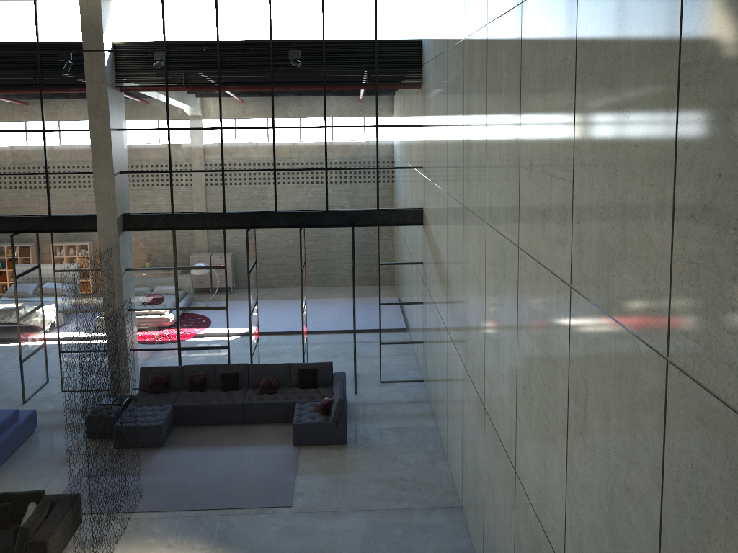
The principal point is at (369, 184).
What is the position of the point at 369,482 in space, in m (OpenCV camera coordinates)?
(0.01, 4.77, 10.09)

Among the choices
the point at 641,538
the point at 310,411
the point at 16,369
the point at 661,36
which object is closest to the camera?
the point at 661,36

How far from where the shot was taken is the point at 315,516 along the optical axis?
30.4ft

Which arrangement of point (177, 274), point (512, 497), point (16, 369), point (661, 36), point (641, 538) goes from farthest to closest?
point (16, 369), point (177, 274), point (512, 497), point (641, 538), point (661, 36)

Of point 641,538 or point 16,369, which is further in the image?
point 16,369

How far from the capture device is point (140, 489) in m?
9.95

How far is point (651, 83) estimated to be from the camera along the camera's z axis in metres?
3.39

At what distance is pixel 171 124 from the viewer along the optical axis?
13078 mm

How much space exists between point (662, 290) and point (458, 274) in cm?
606

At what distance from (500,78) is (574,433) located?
356 cm

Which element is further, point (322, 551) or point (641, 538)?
point (322, 551)

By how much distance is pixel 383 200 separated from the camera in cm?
1343

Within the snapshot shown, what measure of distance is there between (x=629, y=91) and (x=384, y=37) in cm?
980

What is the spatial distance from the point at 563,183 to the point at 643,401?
1747 millimetres

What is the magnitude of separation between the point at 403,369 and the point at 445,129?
608cm

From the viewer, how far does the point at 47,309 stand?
56.4 ft

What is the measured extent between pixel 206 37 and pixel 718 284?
11.7m

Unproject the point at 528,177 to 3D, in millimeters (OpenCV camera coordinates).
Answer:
(1436, -60, 5688)

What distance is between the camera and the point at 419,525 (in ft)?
29.6

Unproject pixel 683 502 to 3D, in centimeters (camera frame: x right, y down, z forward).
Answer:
(156, 158, 314)

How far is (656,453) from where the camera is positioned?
3.41m

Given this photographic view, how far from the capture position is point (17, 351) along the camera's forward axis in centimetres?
1597

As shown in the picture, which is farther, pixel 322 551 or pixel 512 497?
pixel 322 551
